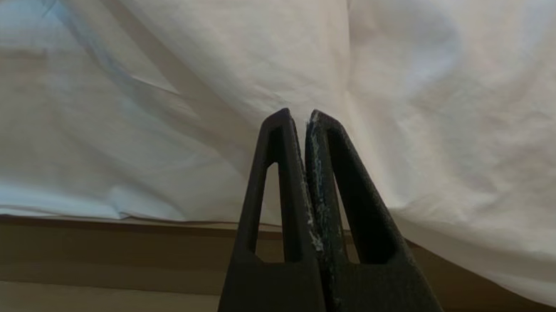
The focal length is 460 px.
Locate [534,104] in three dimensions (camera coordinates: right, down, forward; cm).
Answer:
(19.3, -3.9, 34.5)

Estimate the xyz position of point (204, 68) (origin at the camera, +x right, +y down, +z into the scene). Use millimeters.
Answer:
(-53, -64, 332)

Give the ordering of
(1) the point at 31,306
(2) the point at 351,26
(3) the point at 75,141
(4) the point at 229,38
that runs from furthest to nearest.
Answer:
(1) the point at 31,306
(3) the point at 75,141
(2) the point at 351,26
(4) the point at 229,38

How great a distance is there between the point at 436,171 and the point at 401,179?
28 millimetres

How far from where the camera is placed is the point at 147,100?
1.462ft

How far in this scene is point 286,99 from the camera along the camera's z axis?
0.32 metres

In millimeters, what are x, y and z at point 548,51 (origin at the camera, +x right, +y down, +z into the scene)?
(205, -79, 346)

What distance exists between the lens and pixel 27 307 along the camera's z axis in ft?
2.65

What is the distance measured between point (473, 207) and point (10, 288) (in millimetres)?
819

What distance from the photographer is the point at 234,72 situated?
1.062 ft

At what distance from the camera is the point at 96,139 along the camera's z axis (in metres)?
0.49

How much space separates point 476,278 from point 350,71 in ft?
1.42

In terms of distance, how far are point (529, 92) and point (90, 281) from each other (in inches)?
29.23

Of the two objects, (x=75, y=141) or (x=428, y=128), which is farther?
(x=75, y=141)

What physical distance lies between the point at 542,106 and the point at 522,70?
1.25 inches

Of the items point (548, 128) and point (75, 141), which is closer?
point (548, 128)

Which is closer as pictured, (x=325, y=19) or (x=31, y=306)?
(x=325, y=19)

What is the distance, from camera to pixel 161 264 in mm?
719

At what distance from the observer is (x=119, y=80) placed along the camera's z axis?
1.451 ft

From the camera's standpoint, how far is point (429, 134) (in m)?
0.34

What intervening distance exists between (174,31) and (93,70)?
158mm

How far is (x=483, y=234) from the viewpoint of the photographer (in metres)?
0.36

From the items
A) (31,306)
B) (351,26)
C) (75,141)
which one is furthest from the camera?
(31,306)
